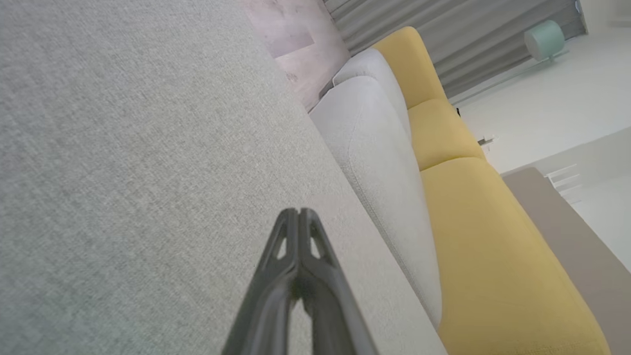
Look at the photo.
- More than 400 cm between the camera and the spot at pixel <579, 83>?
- no
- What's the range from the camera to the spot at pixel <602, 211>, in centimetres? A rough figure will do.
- 153 cm
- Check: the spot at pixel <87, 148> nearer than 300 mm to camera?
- yes
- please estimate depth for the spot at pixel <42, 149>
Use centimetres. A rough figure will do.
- 13 cm
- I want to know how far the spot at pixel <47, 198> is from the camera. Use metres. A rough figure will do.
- 0.13 m
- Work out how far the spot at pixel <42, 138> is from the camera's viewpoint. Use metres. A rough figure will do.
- 0.14 m
